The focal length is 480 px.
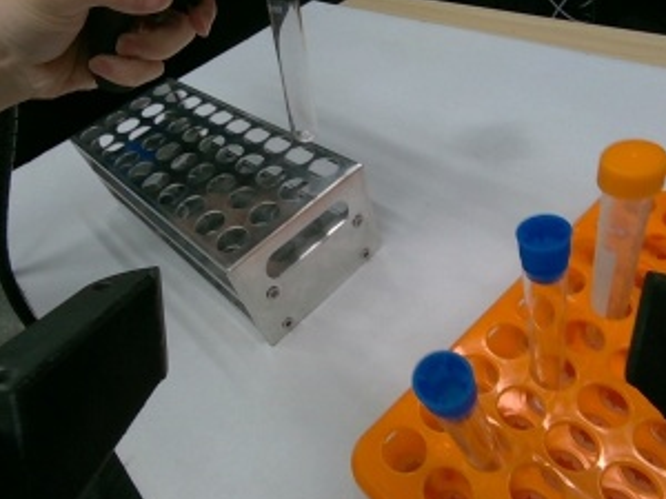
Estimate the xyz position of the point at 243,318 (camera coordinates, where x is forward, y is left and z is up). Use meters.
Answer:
(0.324, 0.059, -0.046)

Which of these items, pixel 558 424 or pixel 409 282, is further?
pixel 409 282

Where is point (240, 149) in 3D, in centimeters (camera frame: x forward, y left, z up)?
(32.7, 6.2, 6.7)

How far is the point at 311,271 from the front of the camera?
0.30 meters

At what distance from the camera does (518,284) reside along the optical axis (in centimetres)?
23.4

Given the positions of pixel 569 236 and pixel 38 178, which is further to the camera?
pixel 38 178

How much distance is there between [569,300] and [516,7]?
5.176 feet

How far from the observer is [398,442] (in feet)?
0.65

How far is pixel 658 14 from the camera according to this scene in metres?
1.54

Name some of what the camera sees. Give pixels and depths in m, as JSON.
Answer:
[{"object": "metal rack", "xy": [243, 218], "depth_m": 0.275}]

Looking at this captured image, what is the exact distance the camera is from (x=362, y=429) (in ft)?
0.83

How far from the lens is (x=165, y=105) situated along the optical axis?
39.5cm

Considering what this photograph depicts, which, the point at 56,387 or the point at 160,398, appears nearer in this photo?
the point at 56,387

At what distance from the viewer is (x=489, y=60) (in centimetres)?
47.4

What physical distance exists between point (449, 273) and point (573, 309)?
9.8 cm

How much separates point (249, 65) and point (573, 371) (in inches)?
20.59

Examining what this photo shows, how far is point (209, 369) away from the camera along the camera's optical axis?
0.990ft
